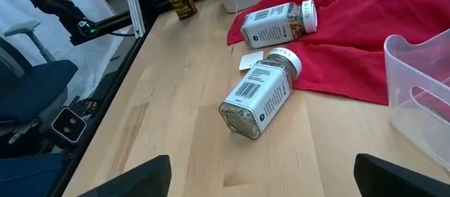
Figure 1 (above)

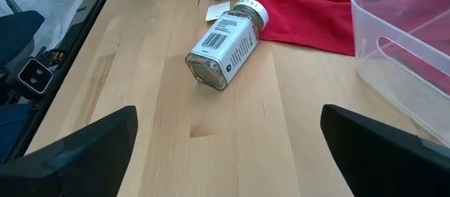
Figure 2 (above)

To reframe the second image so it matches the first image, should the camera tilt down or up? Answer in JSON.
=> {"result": "up"}
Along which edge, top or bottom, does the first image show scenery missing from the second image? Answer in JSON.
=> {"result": "top"}
